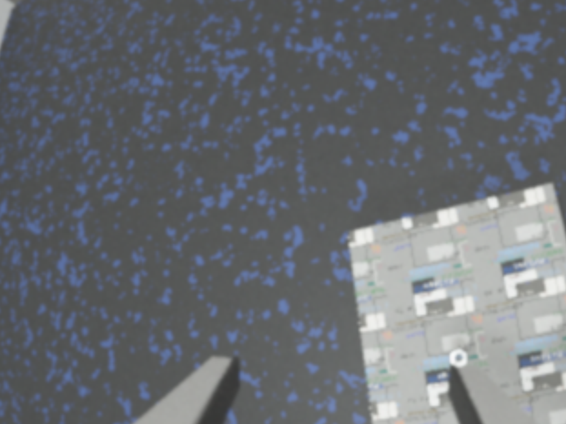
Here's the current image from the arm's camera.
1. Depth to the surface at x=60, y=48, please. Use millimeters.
The surface at x=60, y=48 sits about 682mm away.
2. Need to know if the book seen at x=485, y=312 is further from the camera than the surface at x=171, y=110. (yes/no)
No
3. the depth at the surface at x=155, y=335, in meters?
The depth is 0.447m.
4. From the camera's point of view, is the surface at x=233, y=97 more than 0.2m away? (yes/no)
Yes
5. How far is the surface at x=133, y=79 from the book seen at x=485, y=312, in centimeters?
Looks like 46.0cm.
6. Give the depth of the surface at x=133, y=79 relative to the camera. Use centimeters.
Its depth is about 56.6cm.
